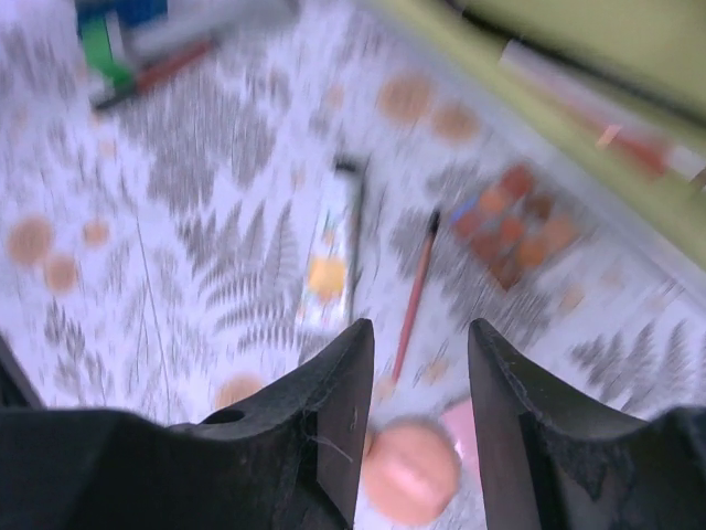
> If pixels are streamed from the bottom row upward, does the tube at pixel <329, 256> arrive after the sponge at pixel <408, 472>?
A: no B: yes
B
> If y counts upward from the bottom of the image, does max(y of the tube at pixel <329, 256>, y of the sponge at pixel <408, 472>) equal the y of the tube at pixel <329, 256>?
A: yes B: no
A
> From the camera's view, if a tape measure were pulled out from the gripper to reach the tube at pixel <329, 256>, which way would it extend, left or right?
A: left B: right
A
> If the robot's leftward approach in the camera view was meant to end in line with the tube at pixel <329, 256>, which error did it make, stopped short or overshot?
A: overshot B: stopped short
B
